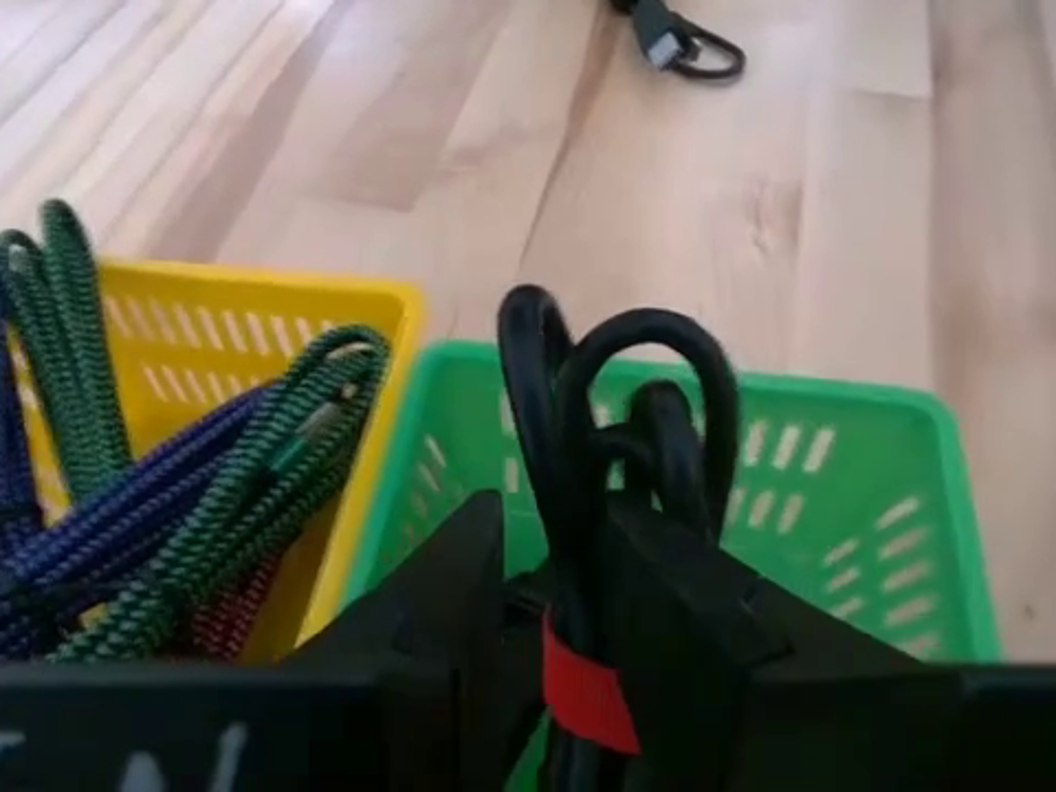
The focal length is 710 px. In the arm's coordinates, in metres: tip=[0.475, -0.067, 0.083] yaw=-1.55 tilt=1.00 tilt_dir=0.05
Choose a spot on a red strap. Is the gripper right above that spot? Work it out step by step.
Red strap: at (584, 696)
Spot straight below the gripper: (556, 527)
Offset right in the image ≈ 0.004 m
Offset up in the image ≈ -0.024 m
Image right, in the arm's axes = (cos(yaw), sin(yaw)) = (cos(-1.55), sin(-1.55)) = (0.021, -1.000)
Image up, in the arm's axes = (-sin(yaw), cos(yaw)) = (1.000, 0.021)
Move = offset right × image right + offset up × image up = 0.004 × (0.021, -1.000) + (-0.024) × (1.000, 0.021) = (-0.024, -0.005) m
New position = tip + move = (0.475, -0.067) + (-0.024, -0.005) = (0.451, -0.072) m
Length of the move = √((-0.024)² + (-0.005)²) = 0.025 m
Lined up (within 0.02 m)? 0.025 ≥ 0.02, so no
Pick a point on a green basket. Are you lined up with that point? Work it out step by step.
Green basket: at (852, 524)
Spot straight below the gripper: (556, 527)
Offset right in the image ≈ 0.071 m
Offset up in the image ≈ 0.025 m
Image right, in the arm's axes = (cos(yaw), sin(yaw)) = (cos(-1.55), sin(-1.55)) = (0.021, -1.000)
Image up, in the arm's axes = (-sin(yaw), cos(yaw)) = (1.000, 0.021)
Move = offset right × image right + offset up × image up = 0.071 × (0.021, -1.000) + 0.025 × (1.000, 0.021) = (0.026, -0.070) m
New position = tip + move = (0.475, -0.067) + (0.026, -0.070) = (0.501, -0.137) m
Length of the move = √(0.026² + (-0.070)²) = 0.075 m
Lined up (within 0.02 m)? 0.075 ≥ 0.02, so no
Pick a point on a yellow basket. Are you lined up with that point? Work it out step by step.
Yellow basket: at (212, 326)
Spot straight below the gripper: (556, 527)
Offset right in the image ≈ -0.084 m
Offset up in the image ≈ 0.077 m
Image right, in the arm's axes = (cos(yaw), sin(yaw)) = (cos(-1.55), sin(-1.55)) = (0.021, -1.000)
Image up, in the arm's axes = (-sin(yaw), cos(yaw)) = (1.000, 0.021)
Move = offset right × image right + offset up × image up = -0.084 × (0.021, -1.000) + 0.077 × (1.000, 0.021) = (0.075, 0.086) m
New position = tip + move = (0.475, -0.067) + (0.075, 0.086) = (0.550, 0.019) m
Length of the move = √(0.075² + 0.086²) = 0.114 m
Lined up (within 0.02 m)? 0.114 ≥ 0.02, so no
